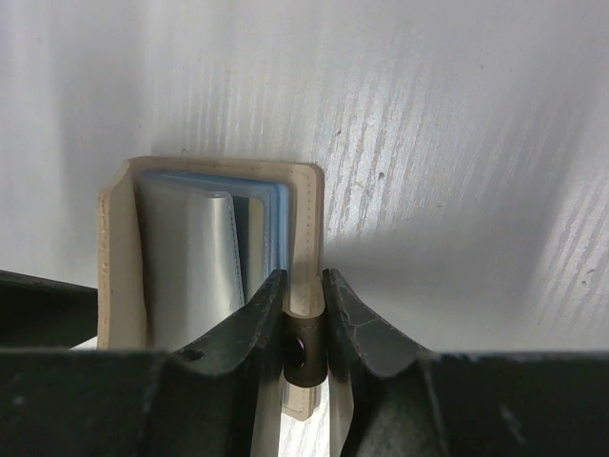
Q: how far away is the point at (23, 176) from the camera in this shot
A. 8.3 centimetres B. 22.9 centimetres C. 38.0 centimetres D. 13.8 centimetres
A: B
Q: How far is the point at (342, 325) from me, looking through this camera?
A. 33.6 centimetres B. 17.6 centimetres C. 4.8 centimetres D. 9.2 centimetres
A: D
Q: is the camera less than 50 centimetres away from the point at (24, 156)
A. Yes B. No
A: A
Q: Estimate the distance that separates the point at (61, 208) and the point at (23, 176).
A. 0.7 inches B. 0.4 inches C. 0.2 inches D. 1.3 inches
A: D
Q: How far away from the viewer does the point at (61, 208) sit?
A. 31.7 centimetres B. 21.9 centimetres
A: B
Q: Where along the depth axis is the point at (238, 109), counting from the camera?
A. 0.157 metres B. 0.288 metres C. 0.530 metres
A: A
